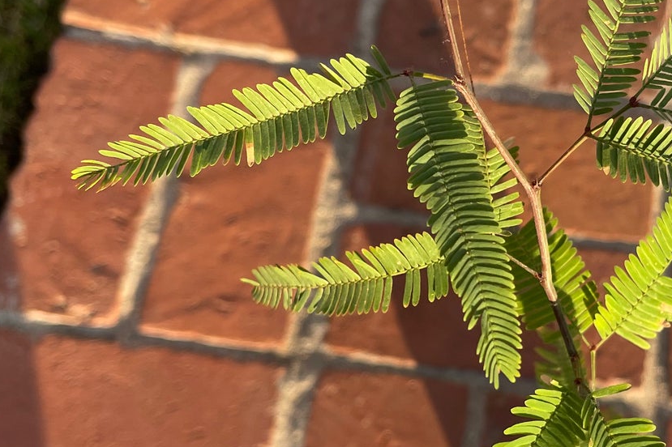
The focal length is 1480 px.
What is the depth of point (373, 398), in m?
0.828
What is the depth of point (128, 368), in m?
0.832
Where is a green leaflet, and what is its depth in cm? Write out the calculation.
Position in the image: (246, 125)
Opposite edges: (74, 180), (387, 78)
Size in pixels = √((387 - 74)² + (180 - 78)²) = 329 px
Actual size ≈ 11.0 cm
Depth = focal length × actual size / size in pixels = 1480 × 11.0 / 329 = 49.5 cm
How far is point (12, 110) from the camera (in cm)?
91.0
